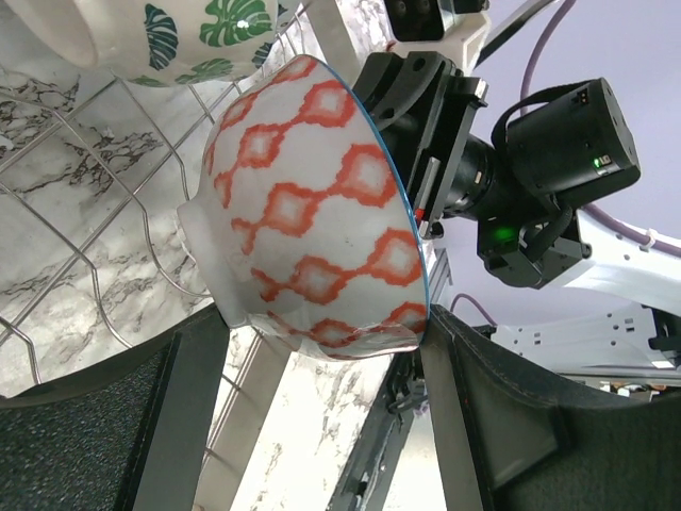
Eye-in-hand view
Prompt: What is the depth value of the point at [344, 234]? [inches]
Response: 4.4 in

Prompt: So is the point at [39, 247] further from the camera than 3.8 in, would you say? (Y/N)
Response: Y

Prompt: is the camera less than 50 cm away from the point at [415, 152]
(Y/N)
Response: Y

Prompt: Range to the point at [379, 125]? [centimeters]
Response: 21.2 cm

